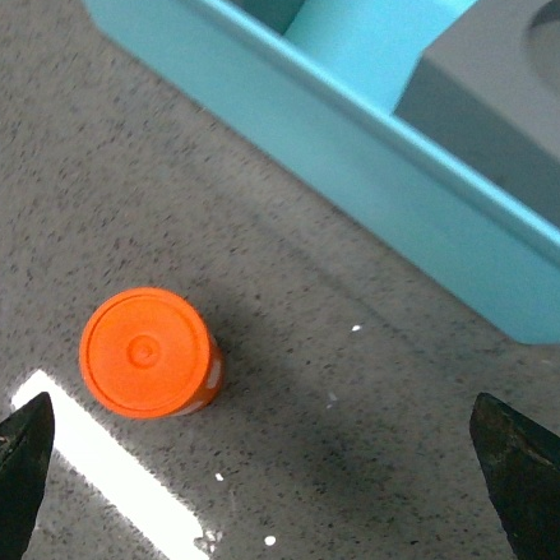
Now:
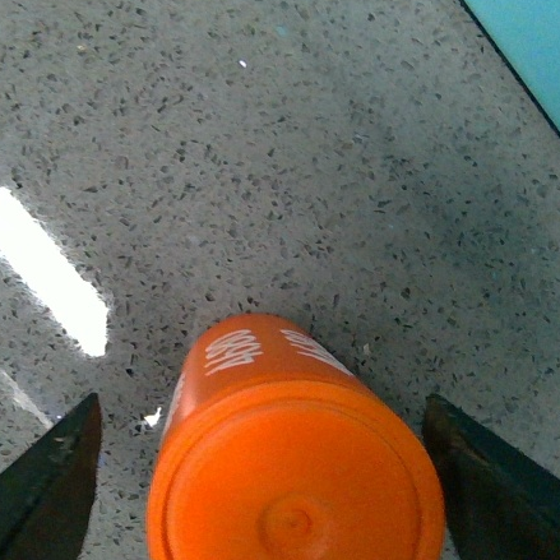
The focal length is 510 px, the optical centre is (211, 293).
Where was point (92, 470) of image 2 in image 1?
on the gripper
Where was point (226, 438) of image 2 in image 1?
[105, 318]
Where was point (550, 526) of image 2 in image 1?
on the gripper
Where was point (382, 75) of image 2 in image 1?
[218, 185]
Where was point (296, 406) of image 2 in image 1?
[131, 300]
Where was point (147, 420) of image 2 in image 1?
hidden
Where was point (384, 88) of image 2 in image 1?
[220, 191]
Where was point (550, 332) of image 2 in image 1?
[350, 304]
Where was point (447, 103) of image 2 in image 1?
[256, 192]
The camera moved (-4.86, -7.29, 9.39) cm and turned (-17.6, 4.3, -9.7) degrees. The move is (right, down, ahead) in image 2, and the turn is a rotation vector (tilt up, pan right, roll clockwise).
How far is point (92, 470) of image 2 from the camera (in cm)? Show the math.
Same point in image 1: it moves with the camera, so can't triangulate
Depth ≈ 9.0 cm
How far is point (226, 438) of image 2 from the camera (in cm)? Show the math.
Same point in image 1: (105, 318)
Lens distortion: small
Without the rotation = (105, 318) rotated by (17.6, -4.3, 9.7) degrees = (70, 135)
Shift in y = 135 − 438 = -303 px
Pixels from centre = 135 − 293 = -158 px
Depth = (focal length × move down − pixels from centre × move ahead) ÷ shift = (510 × (-7.29) − (-158) × 9.39) ÷ (-303) = (-3717.9 − (-1483.62)) ÷ (-303) = -2234.28 ÷ (-303) = 7.4 cm
